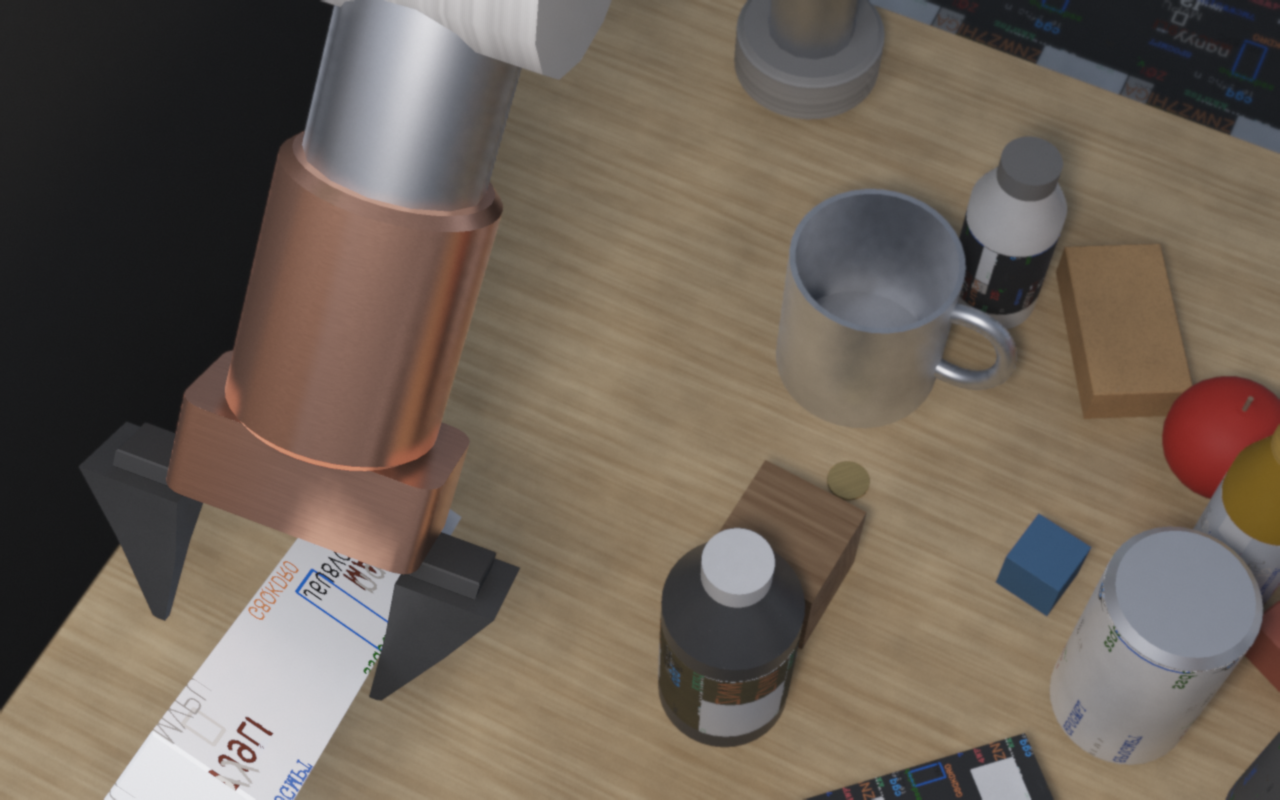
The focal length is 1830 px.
Would the point at x=295, y=270 be more than 20 cm from the camera in this shot? Write 1 for yes and 0 for no.
Answer: 1
which is deeper the mug @ x=877, y=285 or the can @ x=1154, y=644
Answer: mug
From the point at x=135, y=733, how far is the can @ x=1154, y=644? [centimetres] Number only.
Answer: 46.3
